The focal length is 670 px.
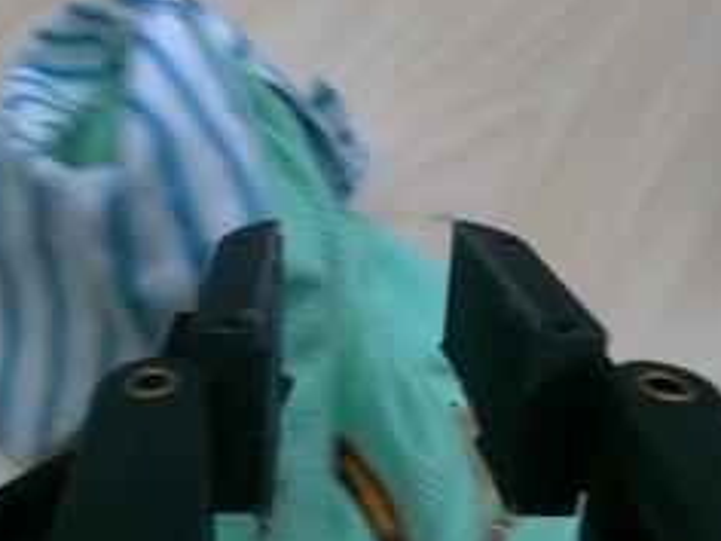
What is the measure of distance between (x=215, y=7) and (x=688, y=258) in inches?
7.84

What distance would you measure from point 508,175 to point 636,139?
0.06 m

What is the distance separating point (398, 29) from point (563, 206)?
0.10m

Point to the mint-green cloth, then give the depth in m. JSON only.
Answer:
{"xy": [380, 404], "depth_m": 0.182}

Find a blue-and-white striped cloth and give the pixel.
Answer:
(74, 209)

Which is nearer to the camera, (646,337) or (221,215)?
(221,215)

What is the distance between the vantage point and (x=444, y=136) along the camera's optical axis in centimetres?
24.6

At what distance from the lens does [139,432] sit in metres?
0.06

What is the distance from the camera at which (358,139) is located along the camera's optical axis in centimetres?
23.5

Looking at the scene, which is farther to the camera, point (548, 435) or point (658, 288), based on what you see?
point (658, 288)

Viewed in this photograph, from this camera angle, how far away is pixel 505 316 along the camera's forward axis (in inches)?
3.36

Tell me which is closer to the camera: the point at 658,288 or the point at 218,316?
the point at 218,316

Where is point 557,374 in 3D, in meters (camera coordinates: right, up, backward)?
(0.022, -0.012, -0.077)

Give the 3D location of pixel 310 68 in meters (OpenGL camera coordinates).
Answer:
(-0.019, 0.076, -0.246)

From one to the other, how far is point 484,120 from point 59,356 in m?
0.17

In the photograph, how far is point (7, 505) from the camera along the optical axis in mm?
61

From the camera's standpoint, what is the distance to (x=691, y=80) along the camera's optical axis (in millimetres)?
288

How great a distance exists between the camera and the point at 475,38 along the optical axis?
272 mm

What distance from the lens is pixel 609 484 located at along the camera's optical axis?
72 millimetres
